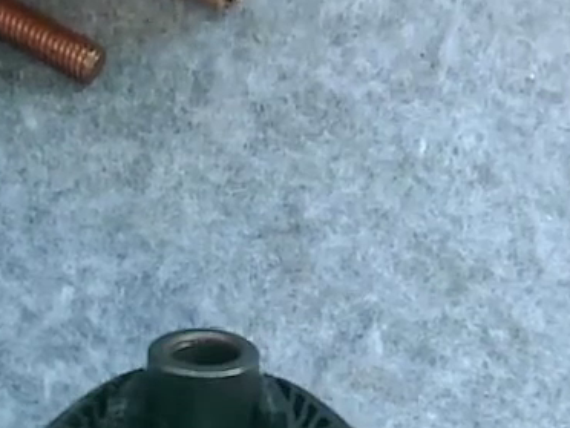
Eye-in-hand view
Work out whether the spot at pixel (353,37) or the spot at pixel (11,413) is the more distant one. the spot at pixel (353,37)
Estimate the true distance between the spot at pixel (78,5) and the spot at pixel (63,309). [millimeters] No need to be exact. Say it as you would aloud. seventy millimetres
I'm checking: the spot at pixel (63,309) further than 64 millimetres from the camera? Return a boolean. true
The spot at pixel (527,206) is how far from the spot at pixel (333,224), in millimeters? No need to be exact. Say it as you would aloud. forty-five millimetres
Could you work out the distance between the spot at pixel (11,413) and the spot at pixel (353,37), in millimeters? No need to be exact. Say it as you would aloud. one hundred thirteen millimetres
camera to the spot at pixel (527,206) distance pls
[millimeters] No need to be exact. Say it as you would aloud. one hundred fifty-nine millimetres
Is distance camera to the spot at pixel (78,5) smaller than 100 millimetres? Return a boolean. false
